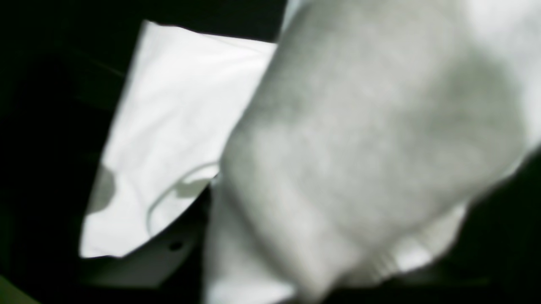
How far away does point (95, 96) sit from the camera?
197 millimetres

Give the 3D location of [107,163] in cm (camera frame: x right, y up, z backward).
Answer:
(-13.5, -0.9, -19.0)

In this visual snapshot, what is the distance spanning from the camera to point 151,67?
18.9 cm

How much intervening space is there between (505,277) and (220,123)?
27.5 centimetres

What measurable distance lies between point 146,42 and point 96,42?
48 mm

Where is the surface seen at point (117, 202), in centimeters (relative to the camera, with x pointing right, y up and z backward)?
(-12.6, -4.1, -18.8)

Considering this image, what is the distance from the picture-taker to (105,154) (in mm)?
192

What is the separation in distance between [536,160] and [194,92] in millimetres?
290

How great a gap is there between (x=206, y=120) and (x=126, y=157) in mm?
72

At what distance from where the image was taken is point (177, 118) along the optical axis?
0.619ft

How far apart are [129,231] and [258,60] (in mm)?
173

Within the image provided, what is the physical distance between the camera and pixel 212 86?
188mm

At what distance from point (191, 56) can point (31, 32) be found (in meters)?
0.150

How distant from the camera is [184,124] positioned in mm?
188

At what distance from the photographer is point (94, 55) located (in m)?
0.196

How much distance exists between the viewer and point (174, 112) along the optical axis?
189 mm

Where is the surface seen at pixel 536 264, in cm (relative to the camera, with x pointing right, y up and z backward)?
(22.8, -9.7, -19.3)

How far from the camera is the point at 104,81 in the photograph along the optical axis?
19.6cm
